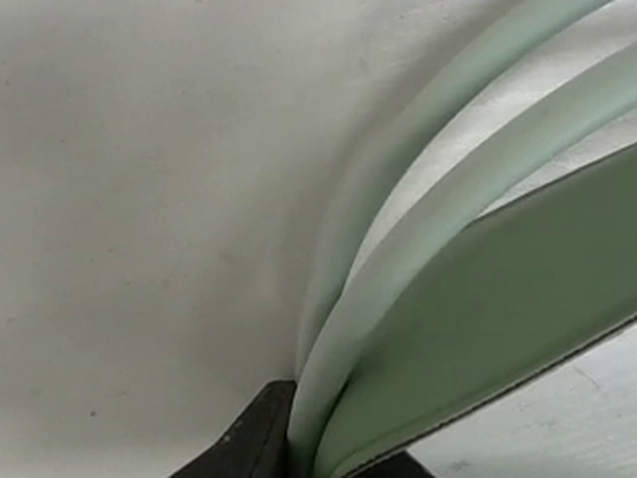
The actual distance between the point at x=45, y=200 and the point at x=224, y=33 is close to 43 millimetres.
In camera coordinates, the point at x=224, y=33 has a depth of 133 millimetres.
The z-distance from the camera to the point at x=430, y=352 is 101 millimetres.
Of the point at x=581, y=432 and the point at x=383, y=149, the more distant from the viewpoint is the point at x=581, y=432.
